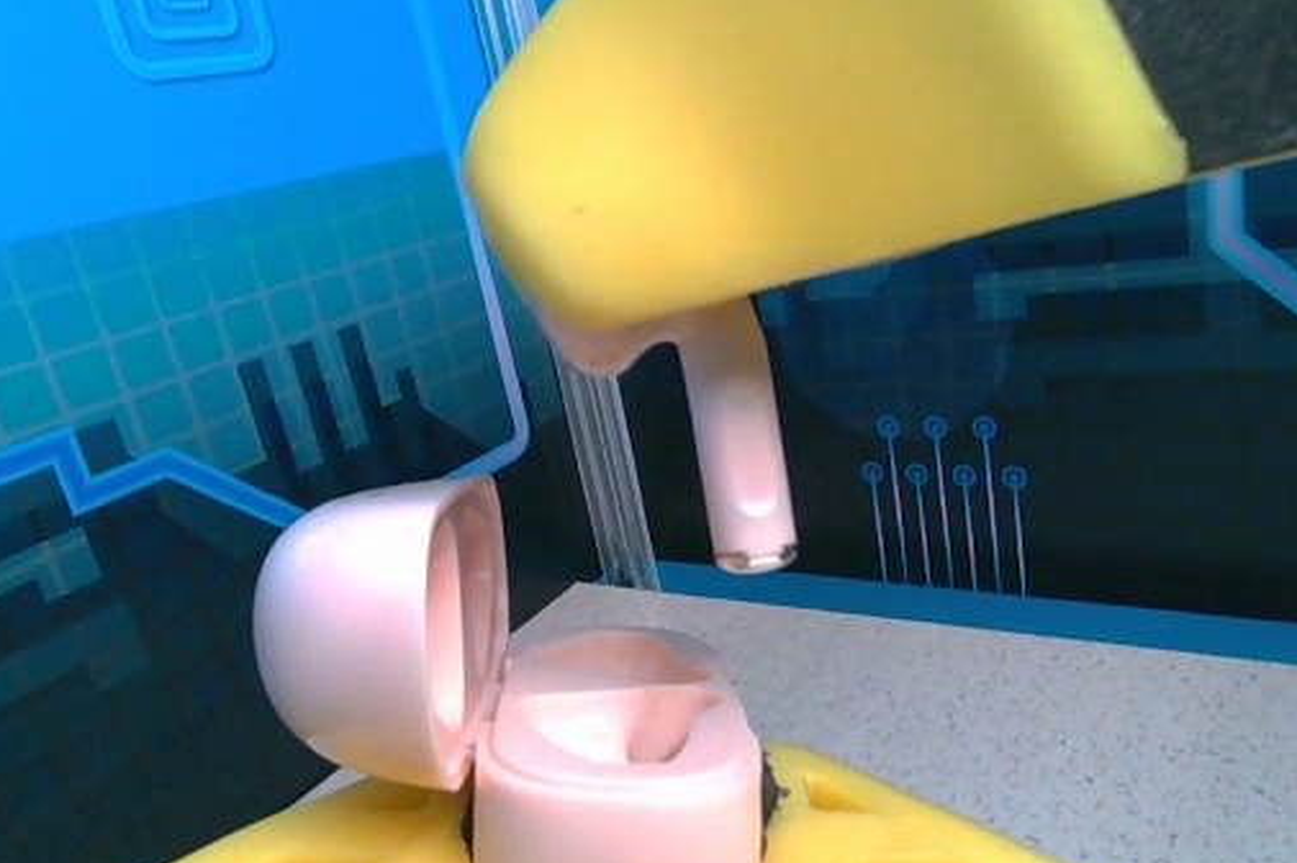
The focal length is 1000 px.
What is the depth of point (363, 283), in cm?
73.9
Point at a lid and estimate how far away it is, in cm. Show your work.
Location: (383, 586)
Edges: (381, 489), (381, 776)
Span in pixels = 776 − 489 = 287 px
True span ≈ 2.0 cm
Depth = focal length × true span ÷ span in pixels = 1000 × 2.0 ÷ 287 = 7.0 cm
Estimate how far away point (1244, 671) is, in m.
0.605
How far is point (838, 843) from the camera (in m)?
0.069
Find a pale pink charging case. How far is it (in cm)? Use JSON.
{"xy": [607, 751], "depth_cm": 7.0}
